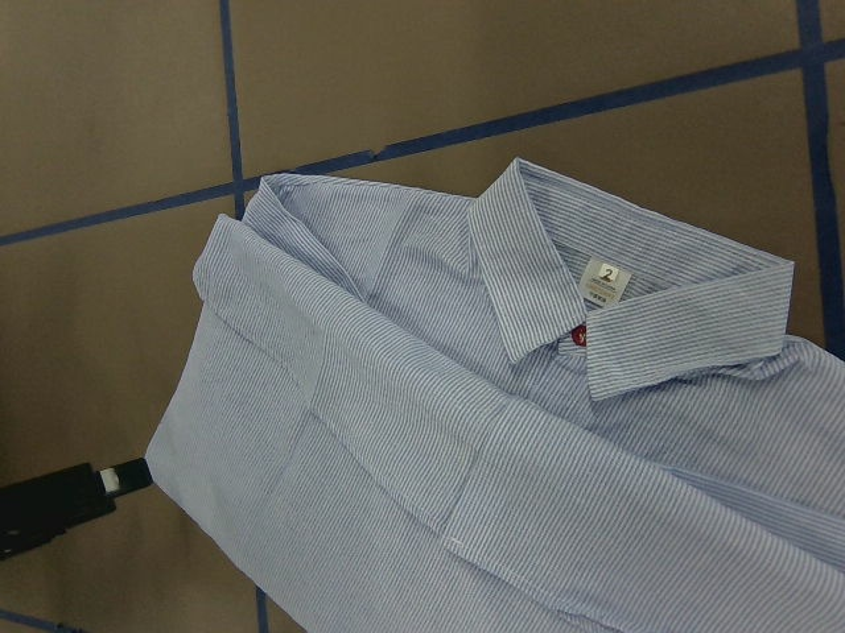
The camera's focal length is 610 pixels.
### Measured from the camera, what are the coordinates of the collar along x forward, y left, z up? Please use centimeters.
(32.9, -15.3, 0.4)

